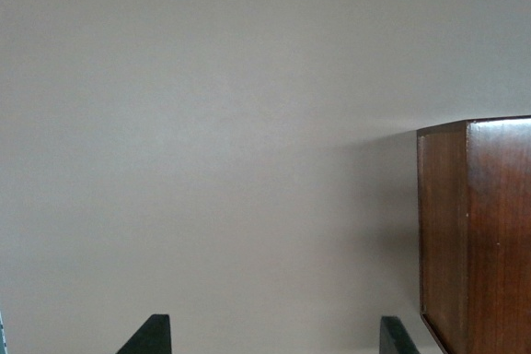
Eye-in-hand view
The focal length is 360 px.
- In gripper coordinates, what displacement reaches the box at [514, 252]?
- Right by 27.5cm, then down by 2.4cm, then forward by 26.7cm.
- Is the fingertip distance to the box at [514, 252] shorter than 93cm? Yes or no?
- Yes.
